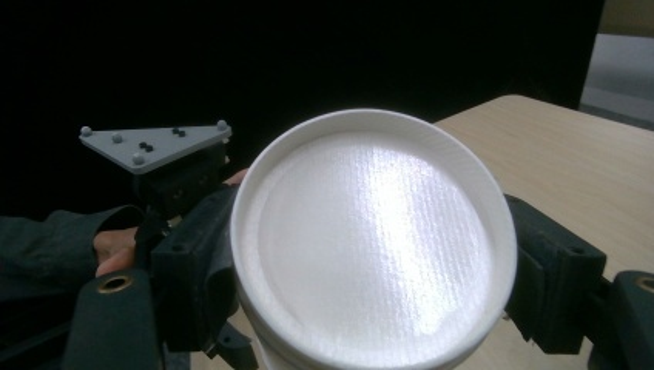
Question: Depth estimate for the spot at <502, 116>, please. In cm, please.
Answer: ~54.8 cm

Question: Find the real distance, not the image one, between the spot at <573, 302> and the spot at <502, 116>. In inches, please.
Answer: ~21.8 in

